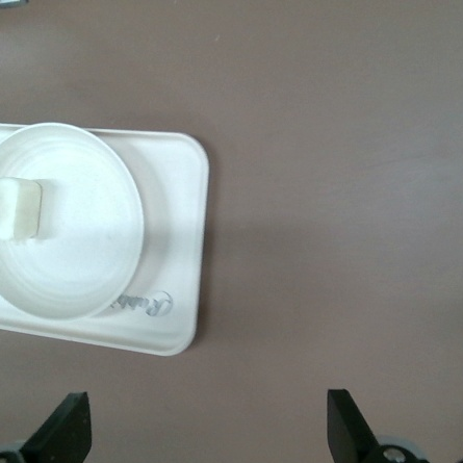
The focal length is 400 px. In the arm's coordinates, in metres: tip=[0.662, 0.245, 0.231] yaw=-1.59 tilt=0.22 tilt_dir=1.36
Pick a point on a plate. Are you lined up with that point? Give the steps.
Plate: pixel (70, 271)
Spot straight below the gripper: (272, 295)
Offset right in the picture ≈ -0.211 m
Offset up in the picture ≈ 0.022 m
Picture right, in the arm's axes = (cos(yaw), sin(yaw)) = (cos(-1.59), sin(-1.59)) = (-0.019, -1.000)
Picture up, in the arm's axes = (-sin(yaw), cos(yaw)) = (1.000, -0.019)
Move = offset right * picture right + offset up * picture up = -0.211 * (-0.019, -1.000) + 0.022 * (1.000, -0.019) = (0.026, 0.211) m
New position = tip + move = (0.662, 0.245) + (0.026, 0.211) = (0.688, 0.456) m
Length of the move = sqrt(0.026^2 + 0.211^2) = 0.213 m
Lined up (within 0.02 m)? 0.213 >= 0.02, so no
